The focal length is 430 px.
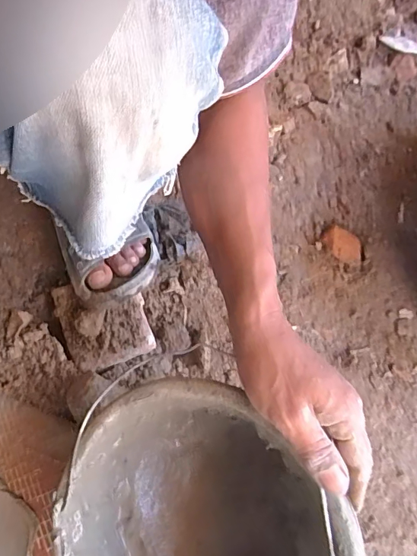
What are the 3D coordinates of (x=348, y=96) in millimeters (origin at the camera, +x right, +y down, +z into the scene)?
(205, -277, 730)

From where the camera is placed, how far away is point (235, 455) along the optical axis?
0.452 m

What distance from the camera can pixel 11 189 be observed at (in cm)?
58.5

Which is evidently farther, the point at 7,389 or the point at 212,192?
the point at 7,389

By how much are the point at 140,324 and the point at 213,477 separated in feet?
0.596

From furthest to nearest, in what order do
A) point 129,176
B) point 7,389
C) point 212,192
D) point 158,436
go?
point 7,389, point 158,436, point 212,192, point 129,176

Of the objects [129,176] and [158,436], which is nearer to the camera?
[129,176]

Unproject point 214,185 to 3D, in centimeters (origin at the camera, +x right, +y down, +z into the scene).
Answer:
(0.1, -7.3, 35.5)

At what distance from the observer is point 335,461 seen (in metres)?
0.295

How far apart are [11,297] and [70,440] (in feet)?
0.635

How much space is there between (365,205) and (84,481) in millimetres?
519

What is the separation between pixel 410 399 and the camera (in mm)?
560

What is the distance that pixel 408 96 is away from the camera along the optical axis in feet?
2.452

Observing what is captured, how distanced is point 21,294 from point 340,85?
0.582 meters

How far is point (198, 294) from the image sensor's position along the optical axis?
0.565m

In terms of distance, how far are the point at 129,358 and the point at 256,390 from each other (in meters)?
0.222

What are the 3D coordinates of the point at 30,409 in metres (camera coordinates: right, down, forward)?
(-0.205, 0.151, 0.460)

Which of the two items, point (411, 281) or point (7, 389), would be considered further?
point (411, 281)

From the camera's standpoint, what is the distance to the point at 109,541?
0.380 meters

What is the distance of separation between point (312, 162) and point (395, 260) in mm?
184

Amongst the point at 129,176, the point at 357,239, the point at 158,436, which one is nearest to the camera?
the point at 129,176

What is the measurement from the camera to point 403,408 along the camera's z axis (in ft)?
1.812

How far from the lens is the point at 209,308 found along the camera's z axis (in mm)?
558
